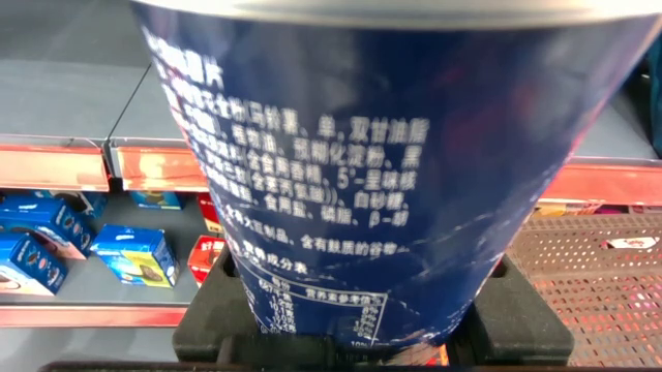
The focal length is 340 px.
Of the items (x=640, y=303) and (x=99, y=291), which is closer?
(x=640, y=303)

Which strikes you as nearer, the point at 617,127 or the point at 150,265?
the point at 617,127

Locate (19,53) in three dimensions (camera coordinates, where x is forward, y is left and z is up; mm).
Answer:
(356, 334, 141)

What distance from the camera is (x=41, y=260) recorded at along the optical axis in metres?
0.529

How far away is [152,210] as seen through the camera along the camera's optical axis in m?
0.664

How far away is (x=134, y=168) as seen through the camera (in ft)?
0.961

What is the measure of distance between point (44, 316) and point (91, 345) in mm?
94

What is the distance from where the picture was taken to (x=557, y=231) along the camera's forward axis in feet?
1.205

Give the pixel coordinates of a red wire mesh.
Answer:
(590, 279)

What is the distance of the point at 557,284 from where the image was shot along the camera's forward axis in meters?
0.395

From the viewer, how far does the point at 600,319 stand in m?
0.373

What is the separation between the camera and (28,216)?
0.518 m

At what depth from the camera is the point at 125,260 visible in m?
0.524

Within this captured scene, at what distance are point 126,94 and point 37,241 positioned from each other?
1.333 feet

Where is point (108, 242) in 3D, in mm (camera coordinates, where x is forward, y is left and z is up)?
(504, 338, -84)

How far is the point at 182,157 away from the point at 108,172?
70 millimetres

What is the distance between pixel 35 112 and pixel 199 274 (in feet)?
1.025
